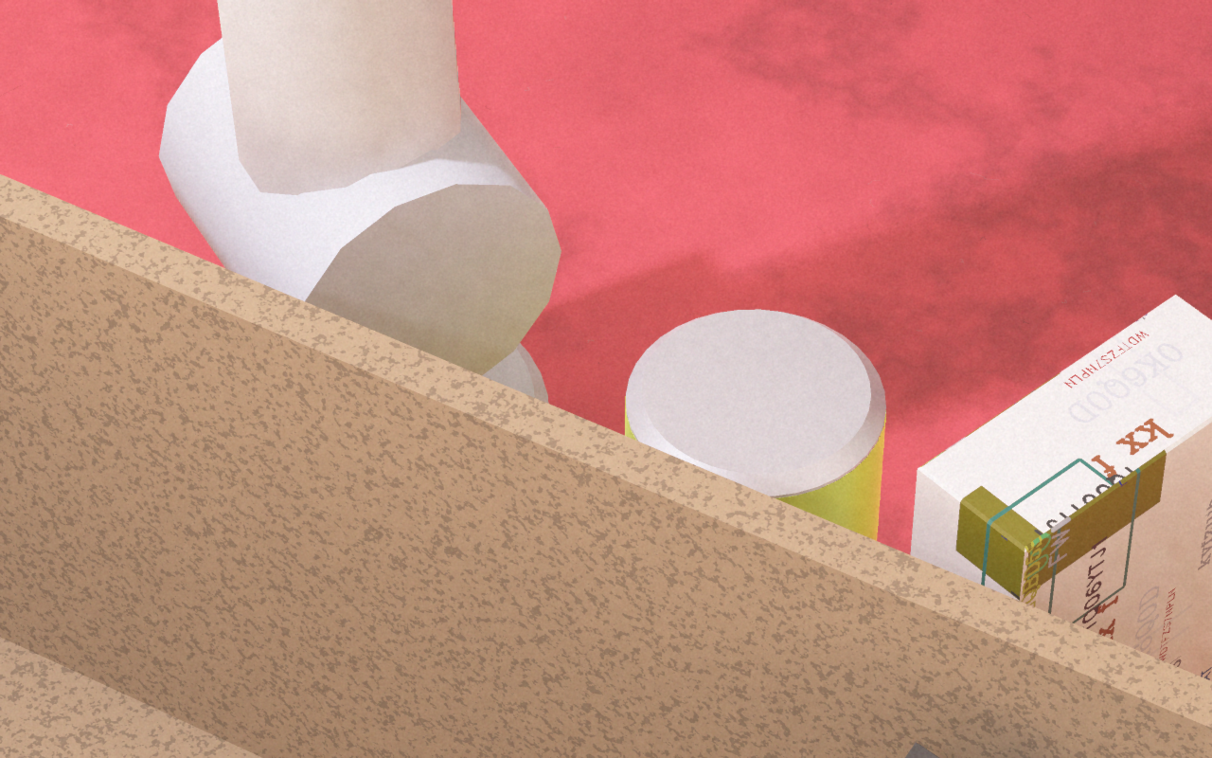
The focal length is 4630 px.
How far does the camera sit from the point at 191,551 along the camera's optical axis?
47.01 inches

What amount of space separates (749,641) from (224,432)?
148 millimetres

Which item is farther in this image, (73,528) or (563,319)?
(563,319)

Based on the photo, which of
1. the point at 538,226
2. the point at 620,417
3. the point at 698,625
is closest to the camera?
the point at 698,625

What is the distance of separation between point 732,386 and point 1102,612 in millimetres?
118

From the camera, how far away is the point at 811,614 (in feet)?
3.538

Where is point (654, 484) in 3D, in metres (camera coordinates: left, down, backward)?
(-0.011, 0.025, -1.082)

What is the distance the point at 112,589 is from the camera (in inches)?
48.21

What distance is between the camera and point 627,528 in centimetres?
109.4

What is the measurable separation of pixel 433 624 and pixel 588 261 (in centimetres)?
24.2

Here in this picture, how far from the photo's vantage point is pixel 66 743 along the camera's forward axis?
4.076 feet

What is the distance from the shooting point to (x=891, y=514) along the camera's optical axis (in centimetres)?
130.7

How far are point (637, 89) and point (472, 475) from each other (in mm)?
342

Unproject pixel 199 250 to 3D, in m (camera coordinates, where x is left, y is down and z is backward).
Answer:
(0.121, -0.038, -1.380)

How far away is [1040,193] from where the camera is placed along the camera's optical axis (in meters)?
1.400

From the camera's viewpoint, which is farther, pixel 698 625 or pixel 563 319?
pixel 563 319

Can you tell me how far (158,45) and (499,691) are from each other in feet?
1.160

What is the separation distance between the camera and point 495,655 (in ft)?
3.786

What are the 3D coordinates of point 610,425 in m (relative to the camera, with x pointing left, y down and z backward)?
(-0.001, 0.013, -1.330)

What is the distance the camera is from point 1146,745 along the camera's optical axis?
41.20 inches

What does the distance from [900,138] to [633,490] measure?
0.358m

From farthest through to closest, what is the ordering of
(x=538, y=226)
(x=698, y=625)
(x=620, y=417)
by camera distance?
(x=620, y=417) > (x=538, y=226) > (x=698, y=625)

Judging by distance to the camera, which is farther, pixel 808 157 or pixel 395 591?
pixel 808 157
